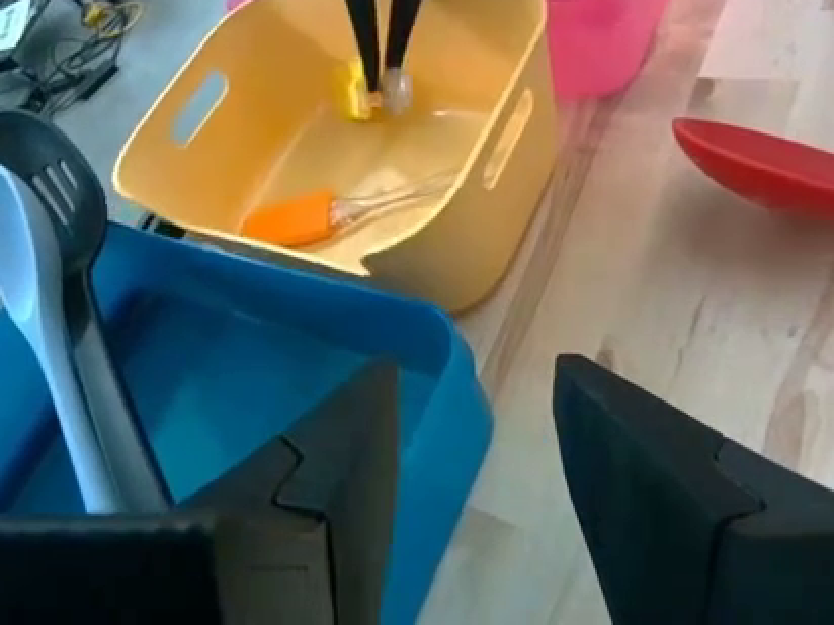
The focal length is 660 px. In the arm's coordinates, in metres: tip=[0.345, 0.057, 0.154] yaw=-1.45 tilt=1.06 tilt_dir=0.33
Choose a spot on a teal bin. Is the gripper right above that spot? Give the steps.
Teal bin: at (239, 334)
Where the gripper would land: (607, 584)
Offset right in the image: about -0.166 m
Offset up in the image: about 0.135 m
Image right, in the arm's axes = (cos(yaw), sin(yaw)) = (cos(-1.45), sin(-1.45)) = (0.121, -0.993)
Image up, in the arm's axes = (-sin(yaw), cos(yaw)) = (0.993, 0.121)
Move = offset right * image right + offset up * image up = -0.166 * (0.121, -0.993) + 0.135 * (0.993, 0.121) = (0.114, 0.181) m
Goal = tip + move = (0.345, 0.057) + (0.114, 0.181) = (0.459, 0.238) m
Distance to move = sqrt(0.114^2 + 0.181^2) = 0.214 m
Lined up (within 0.02 m)? 0.214 >= 0.02, so no
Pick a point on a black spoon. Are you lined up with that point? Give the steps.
Black spoon: at (15, 140)
Where the gripper would land: (607, 584)
Offset right in the image: about -0.253 m
Offset up in the image: about 0.213 m
Image right, in the arm's axes = (cos(yaw), sin(yaw)) = (cos(-1.45), sin(-1.45)) = (0.121, -0.993)
Image up, in the arm's axes = (-sin(yaw), cos(yaw)) = (0.993, 0.121)
Move = offset right * image right + offset up * image up = -0.253 * (0.121, -0.993) + 0.213 * (0.993, 0.121) = (0.181, 0.277) m
Goal = tip + move = (0.345, 0.057) + (0.181, 0.277) = (0.526, 0.334) m
Distance to move = sqrt(0.181^2 + 0.277^2) = 0.331 m
Lined up (within 0.02 m)? 0.331 >= 0.02, so no
